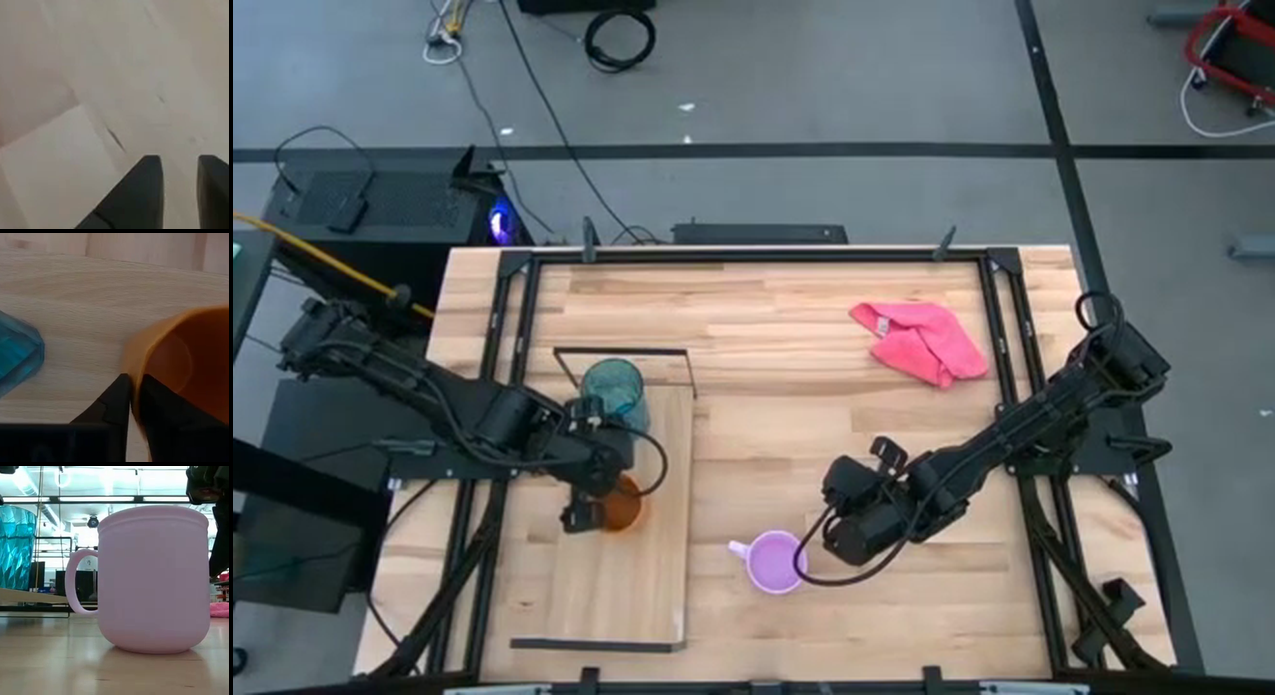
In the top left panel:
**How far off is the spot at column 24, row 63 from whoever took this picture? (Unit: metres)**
0.187 metres.

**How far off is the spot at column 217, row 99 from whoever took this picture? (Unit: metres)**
0.180 metres.

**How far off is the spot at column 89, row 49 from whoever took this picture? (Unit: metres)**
0.186 metres.

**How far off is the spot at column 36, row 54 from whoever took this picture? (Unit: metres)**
0.187 metres.

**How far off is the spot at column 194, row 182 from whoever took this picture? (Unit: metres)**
0.176 metres.

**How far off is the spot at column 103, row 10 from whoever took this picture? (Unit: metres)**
0.188 metres.

